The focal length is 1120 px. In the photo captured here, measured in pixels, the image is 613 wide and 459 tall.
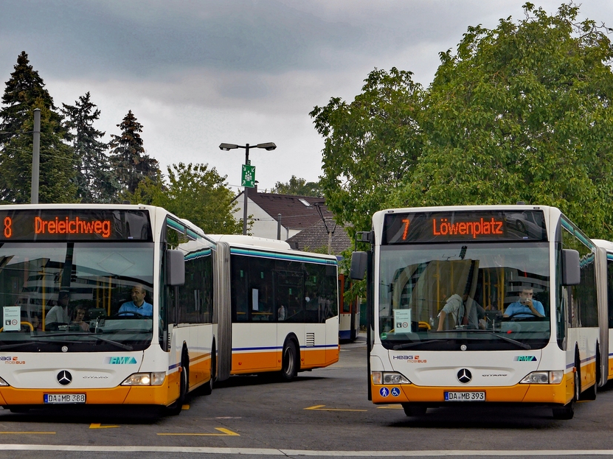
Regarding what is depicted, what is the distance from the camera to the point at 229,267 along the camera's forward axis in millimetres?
20828

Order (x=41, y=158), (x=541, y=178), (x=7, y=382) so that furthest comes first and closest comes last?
(x=41, y=158) → (x=541, y=178) → (x=7, y=382)

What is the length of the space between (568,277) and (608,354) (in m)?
7.51

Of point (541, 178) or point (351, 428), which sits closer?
point (351, 428)

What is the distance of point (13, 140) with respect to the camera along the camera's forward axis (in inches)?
2889

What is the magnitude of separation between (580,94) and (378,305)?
2113cm

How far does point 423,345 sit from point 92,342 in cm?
398

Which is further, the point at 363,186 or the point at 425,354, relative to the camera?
the point at 363,186

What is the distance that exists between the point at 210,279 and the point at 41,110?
193 ft

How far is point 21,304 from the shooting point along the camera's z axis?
13.3 metres

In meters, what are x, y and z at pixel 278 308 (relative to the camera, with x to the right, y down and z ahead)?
(-0.57, 1.60, 22.68)

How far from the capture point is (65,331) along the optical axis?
1334cm

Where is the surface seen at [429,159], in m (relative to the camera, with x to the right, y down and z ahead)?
(3.60, -2.05, 32.72)

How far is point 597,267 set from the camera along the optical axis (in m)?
19.7

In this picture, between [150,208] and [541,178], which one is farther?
[541,178]

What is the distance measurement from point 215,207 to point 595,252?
169 feet

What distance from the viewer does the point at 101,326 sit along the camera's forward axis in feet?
43.8

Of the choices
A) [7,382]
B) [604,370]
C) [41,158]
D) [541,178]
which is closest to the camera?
[7,382]

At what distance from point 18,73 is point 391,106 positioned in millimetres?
48218

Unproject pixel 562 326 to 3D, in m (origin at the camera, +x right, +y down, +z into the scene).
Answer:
(3.16, 1.20, 13.85)

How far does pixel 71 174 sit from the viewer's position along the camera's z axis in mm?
72903

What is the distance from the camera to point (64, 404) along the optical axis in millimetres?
13337

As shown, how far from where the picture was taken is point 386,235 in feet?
46.2
